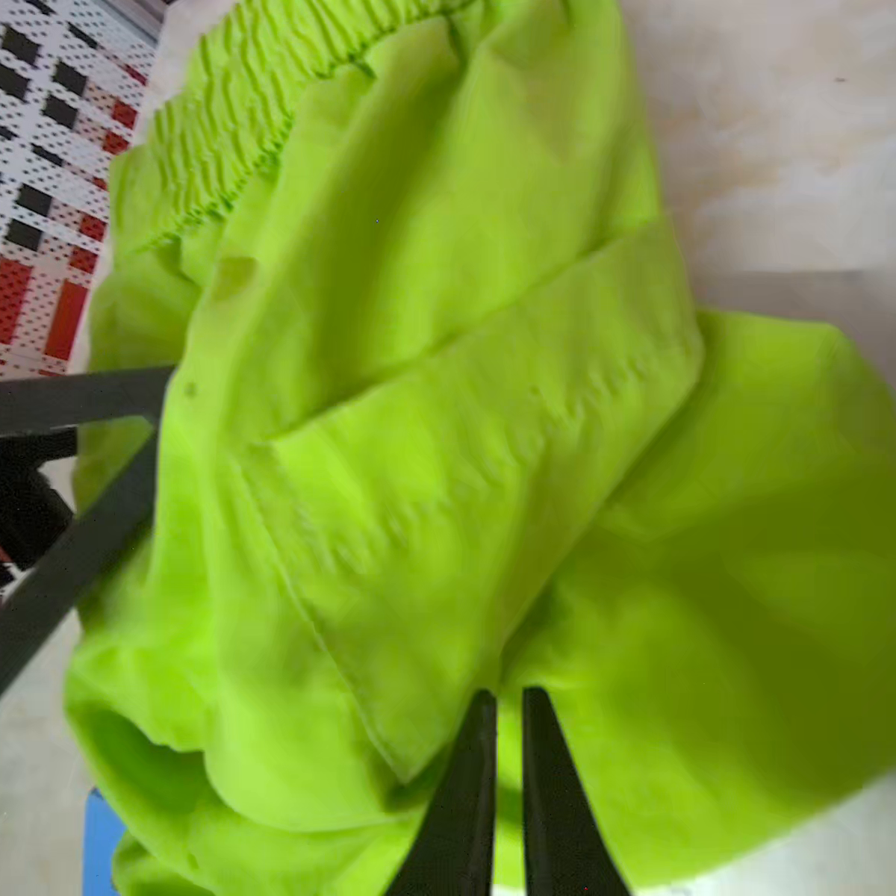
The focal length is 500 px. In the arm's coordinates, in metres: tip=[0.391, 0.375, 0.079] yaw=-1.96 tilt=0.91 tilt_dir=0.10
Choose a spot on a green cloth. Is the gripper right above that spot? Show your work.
Green cloth: pixel (372, 219)
Where the gripper would land: (581, 694)
Gap right in the picture ≈ -0.020 m
Gap up in the picture ≈ 0.098 m
Picture right, in the arm's axes = (cos(yaw), sin(yaw)) = (cos(-1.96), sin(-1.96)) = (-0.379, -0.925)
Picture up, in the arm's axes = (-sin(yaw), cos(yaw)) = (0.925, -0.379)
Move = gap right · picture right + gap up · picture up = -0.020 · (-0.379, -0.925) + 0.098 · (0.925, -0.379) = (0.098, -0.019) m
New position = tip + move = (0.391, 0.375) + (0.098, -0.019) = (0.489, 0.356) m
Length of the move = √(0.098² + (-0.019)²) = 0.100 m
Lined up (within 0.02 m)? 0.100 ≥ 0.02, so no
